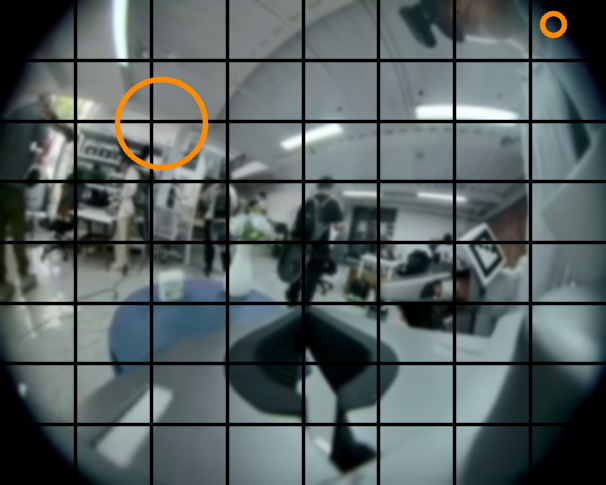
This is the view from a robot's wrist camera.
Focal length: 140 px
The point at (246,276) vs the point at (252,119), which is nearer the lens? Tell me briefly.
The closer one is the point at (246,276).

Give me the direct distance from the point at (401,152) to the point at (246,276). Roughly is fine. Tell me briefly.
They're about 11 ft apart.

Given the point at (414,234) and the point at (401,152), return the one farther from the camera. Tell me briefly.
My answer is the point at (414,234).

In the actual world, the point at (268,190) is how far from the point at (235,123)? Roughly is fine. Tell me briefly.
Somewhere around 10 ft.

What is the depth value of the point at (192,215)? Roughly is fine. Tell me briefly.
The point at (192,215) sits about 13 ft away.

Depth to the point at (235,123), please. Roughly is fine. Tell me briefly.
Roughly 7 ft from the viewpoint.

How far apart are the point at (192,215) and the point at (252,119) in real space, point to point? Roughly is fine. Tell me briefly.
Roughly 11 ft.

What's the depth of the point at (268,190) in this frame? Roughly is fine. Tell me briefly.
Estimated at 18 ft.

